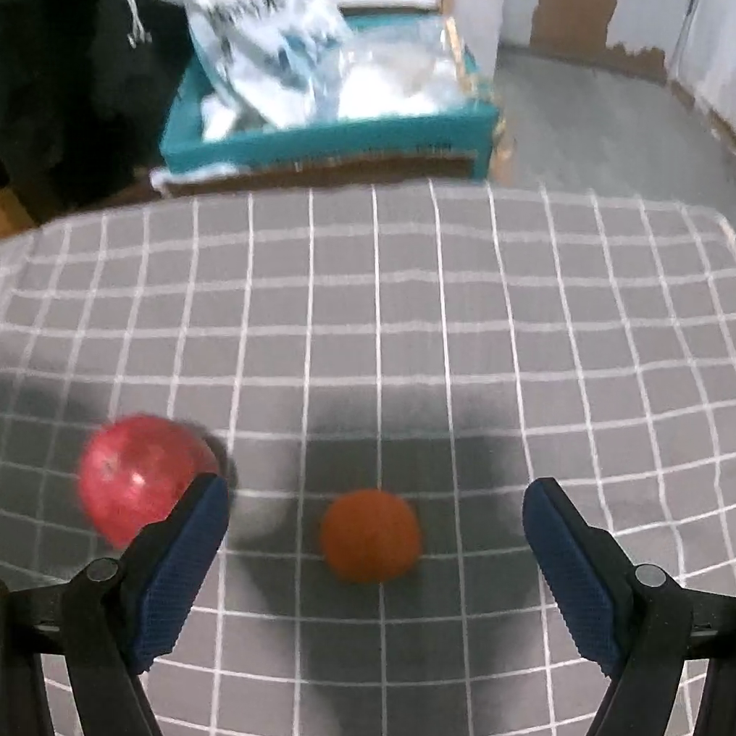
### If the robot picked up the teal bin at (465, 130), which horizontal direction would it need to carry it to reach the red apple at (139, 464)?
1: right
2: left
2

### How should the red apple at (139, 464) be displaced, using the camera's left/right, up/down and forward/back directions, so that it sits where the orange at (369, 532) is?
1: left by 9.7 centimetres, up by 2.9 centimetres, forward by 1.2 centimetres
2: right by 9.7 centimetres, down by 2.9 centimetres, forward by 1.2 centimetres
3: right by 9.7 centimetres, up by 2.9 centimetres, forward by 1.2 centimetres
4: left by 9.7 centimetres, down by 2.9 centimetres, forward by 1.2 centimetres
2

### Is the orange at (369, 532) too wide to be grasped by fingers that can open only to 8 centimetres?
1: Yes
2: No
2

